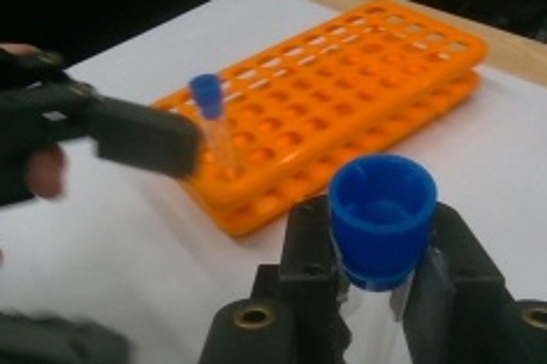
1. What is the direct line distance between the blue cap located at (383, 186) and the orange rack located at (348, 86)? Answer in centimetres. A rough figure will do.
29 centimetres
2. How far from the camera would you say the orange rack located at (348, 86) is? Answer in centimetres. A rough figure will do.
36 centimetres
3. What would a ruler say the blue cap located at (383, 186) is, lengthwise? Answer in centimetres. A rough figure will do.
2 centimetres
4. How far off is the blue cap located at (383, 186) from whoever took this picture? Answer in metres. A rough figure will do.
0.09 metres
